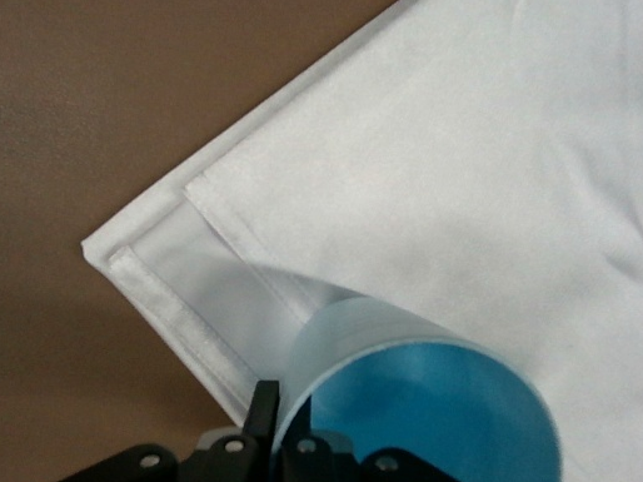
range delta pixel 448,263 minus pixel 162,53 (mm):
31
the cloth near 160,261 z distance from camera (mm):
202
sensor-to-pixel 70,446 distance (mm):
204
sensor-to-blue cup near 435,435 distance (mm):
193
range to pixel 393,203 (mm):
219
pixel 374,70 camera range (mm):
212
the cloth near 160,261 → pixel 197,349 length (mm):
41
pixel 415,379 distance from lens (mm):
211
